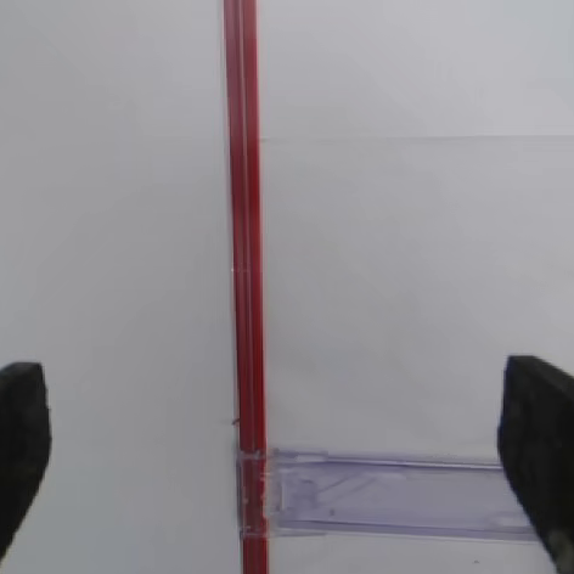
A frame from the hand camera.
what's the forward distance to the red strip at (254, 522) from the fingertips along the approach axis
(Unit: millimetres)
97 mm
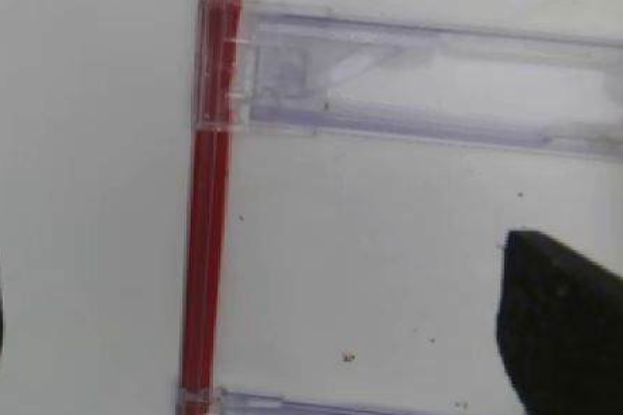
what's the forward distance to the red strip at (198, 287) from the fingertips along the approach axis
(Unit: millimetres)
93 mm
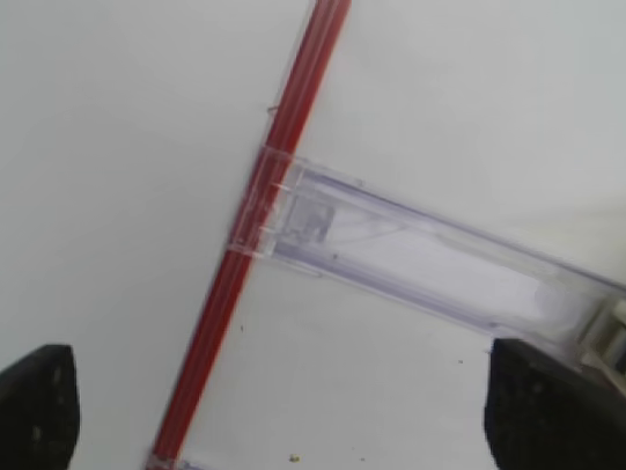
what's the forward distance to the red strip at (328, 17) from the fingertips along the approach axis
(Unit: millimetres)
93 mm
